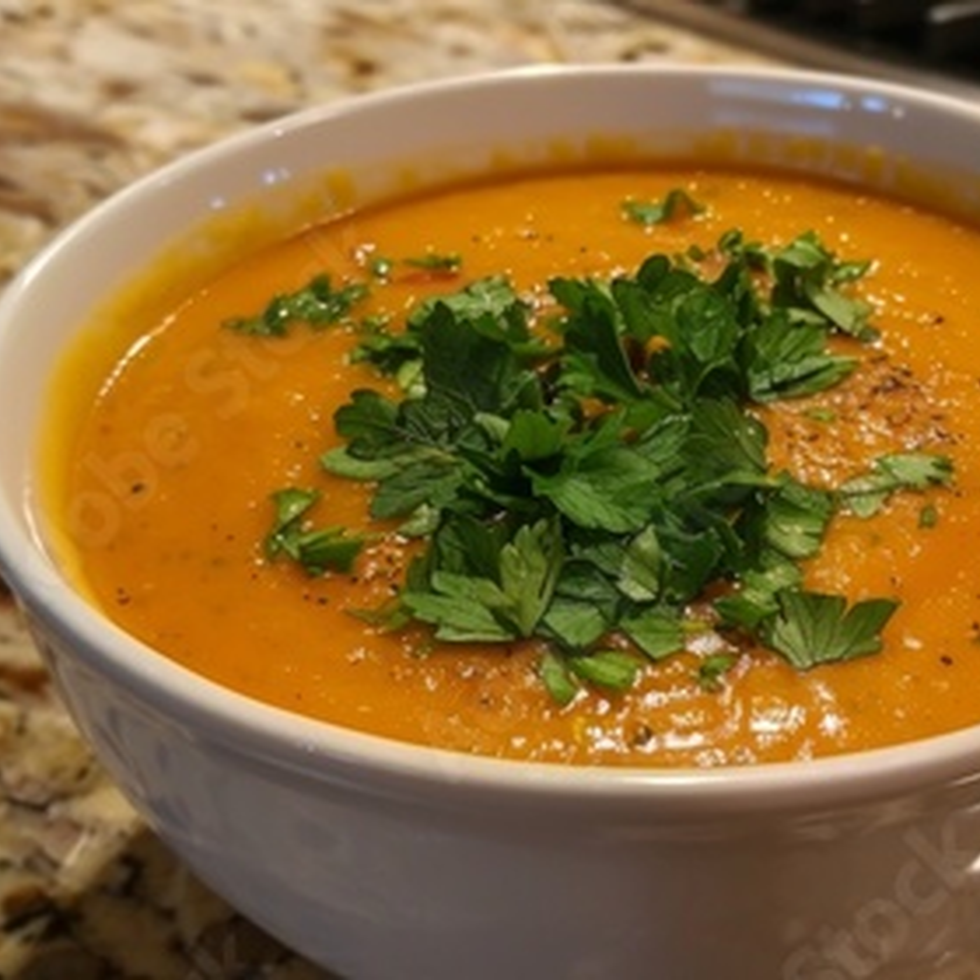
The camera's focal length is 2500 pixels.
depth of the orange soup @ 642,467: 11.8 in
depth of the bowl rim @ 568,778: 9.4 in
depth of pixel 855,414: 12.9 in
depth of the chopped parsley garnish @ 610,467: 11.8 in
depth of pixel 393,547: 12.0 in
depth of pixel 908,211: 15.2 in
